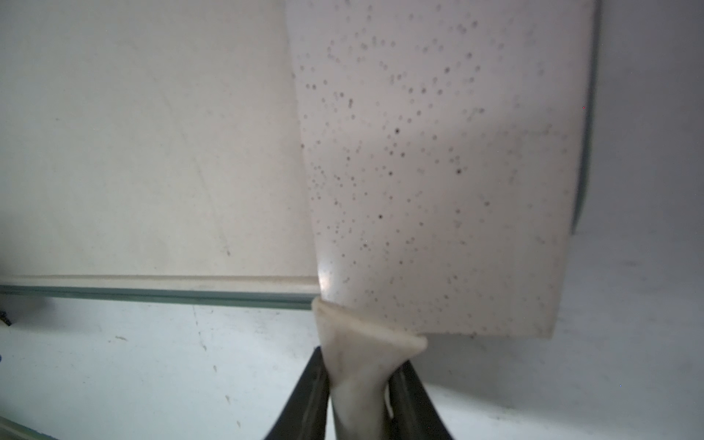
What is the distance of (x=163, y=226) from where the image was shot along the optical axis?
4.19 inches

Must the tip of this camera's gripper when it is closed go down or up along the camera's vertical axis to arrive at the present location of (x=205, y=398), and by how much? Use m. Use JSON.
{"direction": "down", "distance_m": 0.041}

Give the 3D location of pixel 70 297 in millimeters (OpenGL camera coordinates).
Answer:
(-161, -42, -142)

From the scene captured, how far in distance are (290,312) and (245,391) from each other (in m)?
0.058

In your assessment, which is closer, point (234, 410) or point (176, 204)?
point (176, 204)

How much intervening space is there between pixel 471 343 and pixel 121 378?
20.3 centimetres

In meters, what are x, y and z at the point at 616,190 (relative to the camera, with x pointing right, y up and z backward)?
(0.069, 0.007, -0.064)

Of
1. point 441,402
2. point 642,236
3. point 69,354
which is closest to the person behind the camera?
point 642,236

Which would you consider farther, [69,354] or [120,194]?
[69,354]

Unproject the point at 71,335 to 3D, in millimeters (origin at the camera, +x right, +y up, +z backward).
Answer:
(-175, -67, -154)

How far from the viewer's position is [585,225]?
2.67 inches

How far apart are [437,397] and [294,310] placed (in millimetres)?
64

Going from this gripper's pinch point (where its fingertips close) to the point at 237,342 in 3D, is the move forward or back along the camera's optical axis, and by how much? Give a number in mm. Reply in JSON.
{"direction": "forward", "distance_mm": 21}

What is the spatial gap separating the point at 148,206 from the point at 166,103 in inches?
1.67

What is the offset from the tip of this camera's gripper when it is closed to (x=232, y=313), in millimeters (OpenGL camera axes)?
(-54, 11, -16)

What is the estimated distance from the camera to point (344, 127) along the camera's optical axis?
0.069 meters

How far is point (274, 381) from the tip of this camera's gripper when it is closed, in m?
0.047

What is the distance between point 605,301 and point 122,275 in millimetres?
196

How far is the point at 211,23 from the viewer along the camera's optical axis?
7.8 cm

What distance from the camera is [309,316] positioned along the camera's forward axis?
0.100m

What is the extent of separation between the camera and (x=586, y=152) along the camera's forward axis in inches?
2.51

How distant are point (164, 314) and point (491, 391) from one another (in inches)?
5.88

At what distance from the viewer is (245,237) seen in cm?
9.7

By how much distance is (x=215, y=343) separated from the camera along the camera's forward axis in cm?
12.0

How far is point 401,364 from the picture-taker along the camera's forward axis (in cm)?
8.0

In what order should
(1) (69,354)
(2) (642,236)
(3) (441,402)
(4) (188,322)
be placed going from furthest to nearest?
(1) (69,354) > (4) (188,322) > (3) (441,402) > (2) (642,236)

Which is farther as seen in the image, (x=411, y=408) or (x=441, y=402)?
(x=441, y=402)
